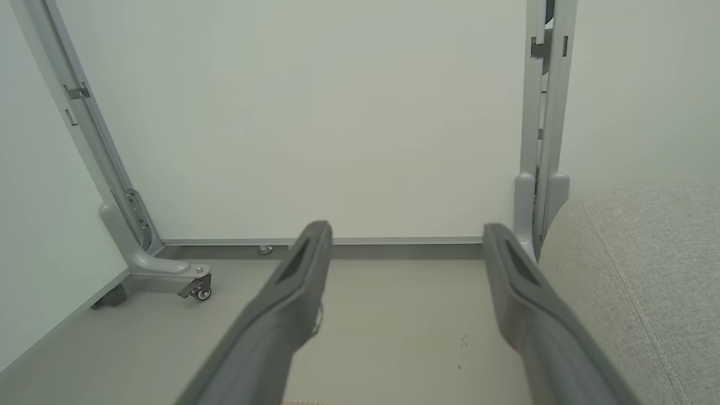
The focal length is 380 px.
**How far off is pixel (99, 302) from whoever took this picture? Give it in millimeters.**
995 mm

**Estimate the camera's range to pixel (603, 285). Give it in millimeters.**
351 mm

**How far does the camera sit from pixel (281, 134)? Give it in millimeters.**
857 mm

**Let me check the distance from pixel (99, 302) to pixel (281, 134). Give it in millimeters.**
637 mm

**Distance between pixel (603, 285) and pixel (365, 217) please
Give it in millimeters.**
602 mm

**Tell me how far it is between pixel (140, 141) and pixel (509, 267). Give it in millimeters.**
1038 mm

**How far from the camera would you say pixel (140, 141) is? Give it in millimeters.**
949 mm

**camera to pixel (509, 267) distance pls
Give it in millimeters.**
89 mm

